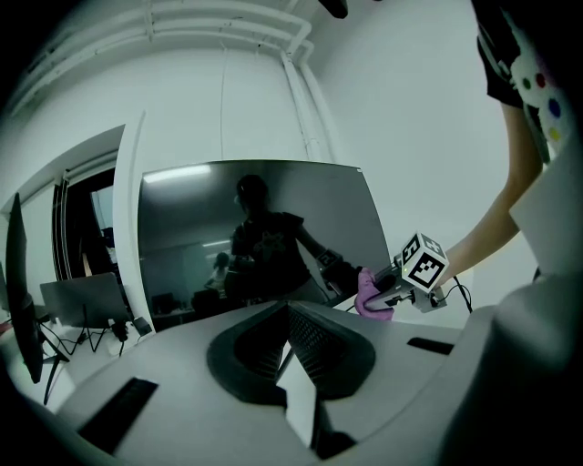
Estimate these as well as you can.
the point at (200, 255) z distance from camera: 0.216 metres.
depth of the point at (275, 207): 0.285 metres.
distance from camera to the point at (223, 320): 0.067 metres.
the point at (235, 161) camera range: 0.271 metres.
the point at (400, 142) to the point at (275, 207) straight line: 0.897 metres.
